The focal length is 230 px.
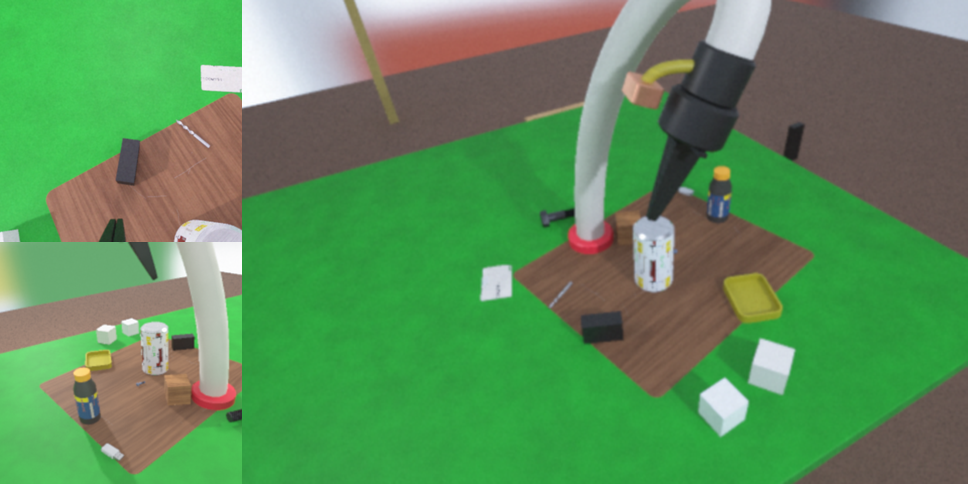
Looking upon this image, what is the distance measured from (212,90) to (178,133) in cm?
10.7

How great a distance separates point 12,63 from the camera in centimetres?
46.1

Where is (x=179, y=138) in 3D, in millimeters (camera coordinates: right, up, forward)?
(99, -30, 381)

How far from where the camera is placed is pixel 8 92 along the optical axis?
17.22 inches

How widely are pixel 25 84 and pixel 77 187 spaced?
221 millimetres

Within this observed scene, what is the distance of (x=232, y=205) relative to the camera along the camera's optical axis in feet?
1.102

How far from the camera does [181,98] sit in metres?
0.408

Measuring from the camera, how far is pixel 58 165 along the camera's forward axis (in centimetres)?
37.9

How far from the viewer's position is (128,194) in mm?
354

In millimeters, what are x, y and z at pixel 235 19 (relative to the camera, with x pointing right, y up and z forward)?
(242, 213, 467)

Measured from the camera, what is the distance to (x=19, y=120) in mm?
414

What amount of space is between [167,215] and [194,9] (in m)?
0.418

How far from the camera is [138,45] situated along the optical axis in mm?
458

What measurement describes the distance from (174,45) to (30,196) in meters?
0.377

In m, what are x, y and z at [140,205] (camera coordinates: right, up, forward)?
(0.030, -0.129, 0.346)

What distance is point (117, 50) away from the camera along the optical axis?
45.7 centimetres
